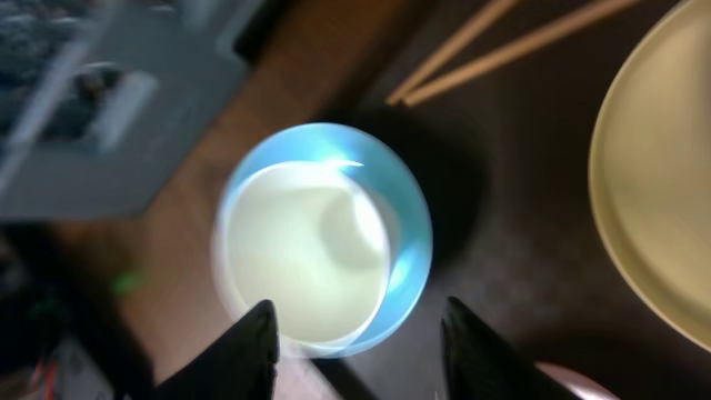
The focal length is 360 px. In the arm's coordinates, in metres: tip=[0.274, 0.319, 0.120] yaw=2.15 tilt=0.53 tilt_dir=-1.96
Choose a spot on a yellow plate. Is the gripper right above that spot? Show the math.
Yellow plate: at (650, 151)
Going straight down, the gripper lands at: (407, 271)
Gap right in the image ≈ 0.115 m
Gap up in the image ≈ 0.060 m
Image right, in the arm's axes = (cos(yaw), sin(yaw)) = (cos(2.15), sin(2.15)) = (-0.547, 0.837)
Image up, in the arm's axes = (-sin(yaw), cos(yaw)) = (-0.837, -0.547)
Move = gap right × image right + gap up × image up = 0.115 × (-0.547, 0.837) + 0.060 × (-0.837, -0.547) = (-0.113, 0.063) m
Goal = tip + move = (0.274, 0.319) + (-0.113, 0.063) = (0.161, 0.382) m
Distance to move = √((-0.113)² + 0.063²) = 0.129 m
Lined up (within 0.02 m)? 0.129 ≥ 0.02, so no
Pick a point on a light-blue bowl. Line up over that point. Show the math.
Light-blue bowl: at (312, 142)
Going straight down, the gripper lands at: (407, 271)
Gap right in the image ≈ -0.053 m
Gap up in the image ≈ 0.065 m
Image right, in the arm's axes = (cos(yaw), sin(yaw)) = (cos(2.15), sin(2.15)) = (-0.547, 0.837)
Image up, in the arm's axes = (-sin(yaw), cos(yaw)) = (-0.837, -0.547)
Move = gap right × image right + gap up × image up = -0.053 × (-0.547, 0.837) + 0.065 × (-0.837, -0.547) = (-0.025, -0.080) m
Goal = tip + move = (0.274, 0.319) + (-0.025, -0.080) = (0.249, 0.239) m
Distance to move = √((-0.025)² + (-0.080)²) = 0.084 m
Lined up before moving (within 0.02 m)? 0.084 ≥ 0.02, so no
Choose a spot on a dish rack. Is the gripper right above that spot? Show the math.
Dish rack: at (124, 70)
Going straight down, the gripper lands at: (407, 271)
Gap right in the image ≈ -0.152 m
Gap up in the image ≈ 0.105 m
Image right, in the arm's axes = (cos(yaw), sin(yaw)) = (cos(2.15), sin(2.15)) = (-0.547, 0.837)
Image up, in the arm's axes = (-sin(yaw), cos(yaw)) = (-0.837, -0.547)
Move = gap right × image right + gap up × image up = -0.152 × (-0.547, 0.837) + 0.105 × (-0.837, -0.547) = (-0.005, -0.185) m
Goal = tip + move = (0.274, 0.319) + (-0.005, -0.185) = (0.269, 0.134) m
Distance to move = √((-0.005)² + (-0.185)²) = 0.185 m
Lined up (within 0.02 m)? 0.185 ≥ 0.02, so no
